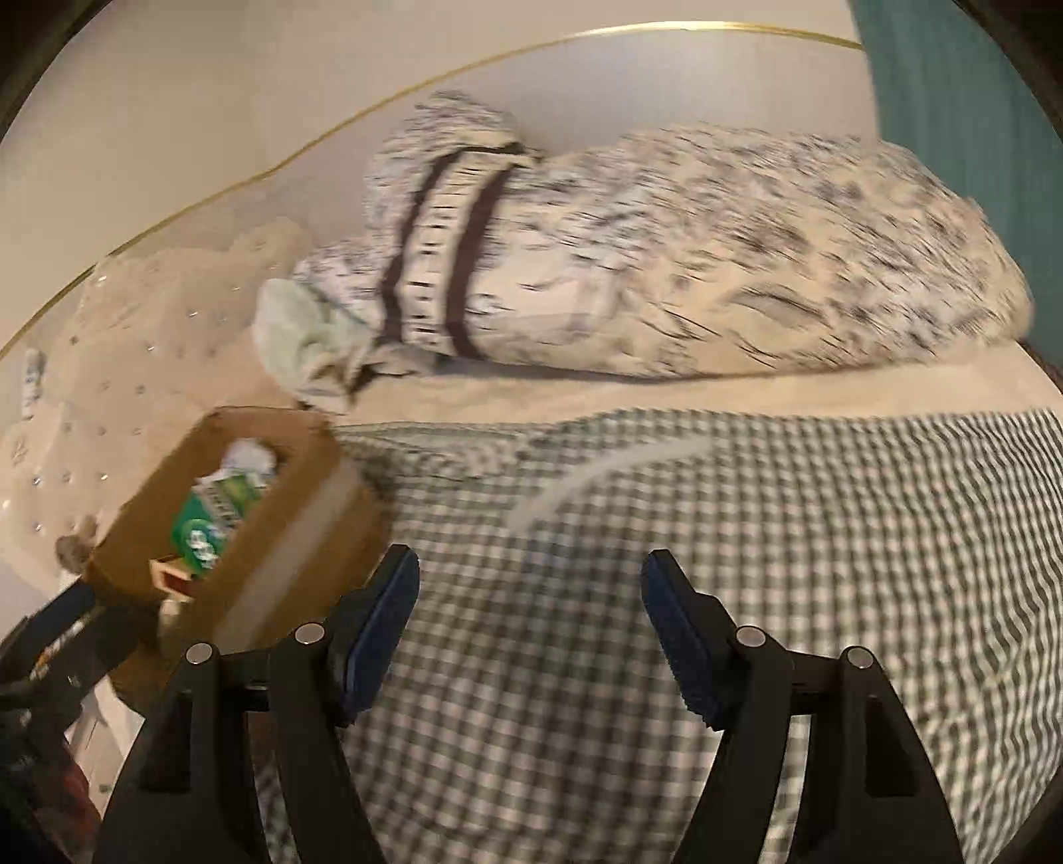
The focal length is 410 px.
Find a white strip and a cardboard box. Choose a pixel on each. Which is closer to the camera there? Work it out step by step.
White strip: at (544, 505), depth ≈ 35.3 cm
Cardboard box: at (311, 541), depth ≈ 27.5 cm
Comparison: 27.5 < 35.3
Closer: cardboard box
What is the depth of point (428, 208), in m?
0.431
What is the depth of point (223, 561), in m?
0.198
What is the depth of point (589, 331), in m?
0.412
